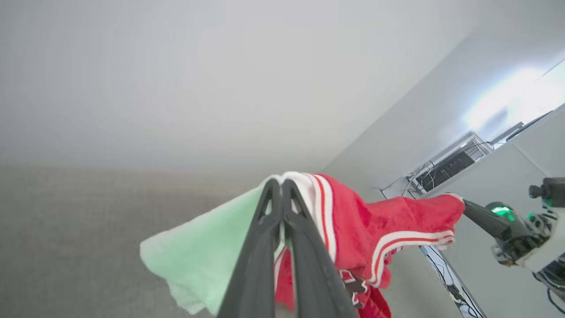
Q1. I'd like to know which is nearer the camera: the spot at column 130, row 258 or the spot at column 92, row 300.
A1. the spot at column 92, row 300

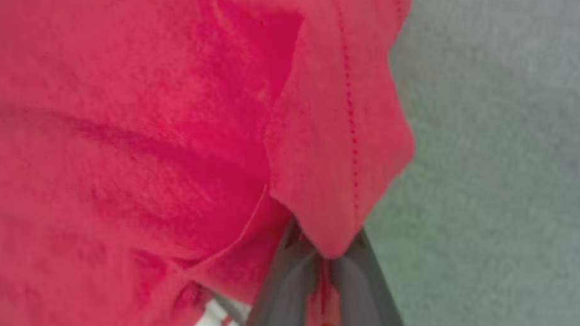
Q2. I'd like to know which is nearer the camera: the spot at column 430, row 285 or the spot at column 506, row 62.
A2. the spot at column 506, row 62

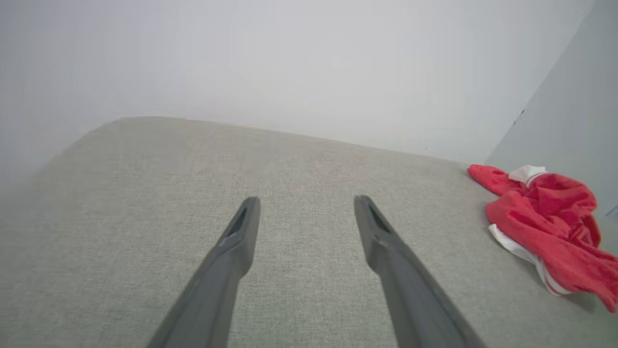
Q3. I'd like to know which is nearer the camera: the spot at column 206, row 285 or the spot at column 191, row 127.
A3. the spot at column 206, row 285

